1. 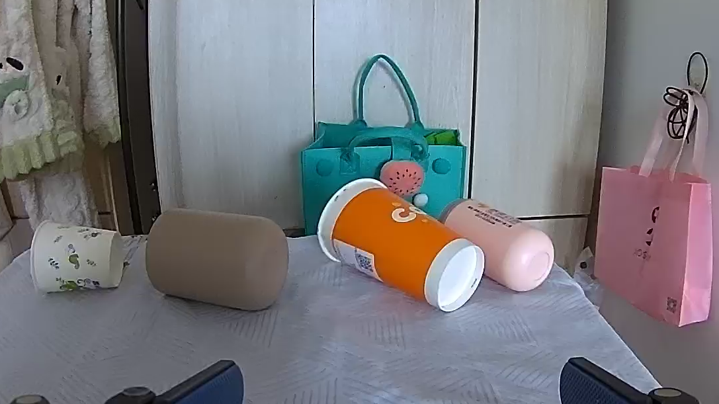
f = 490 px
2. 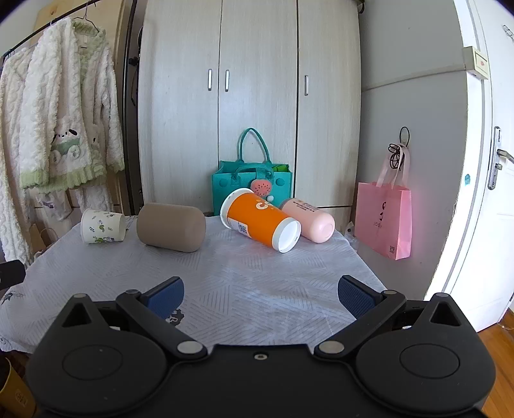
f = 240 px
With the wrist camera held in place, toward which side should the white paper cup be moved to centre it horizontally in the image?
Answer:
Right.
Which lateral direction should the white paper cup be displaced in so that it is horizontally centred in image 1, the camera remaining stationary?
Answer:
Right.
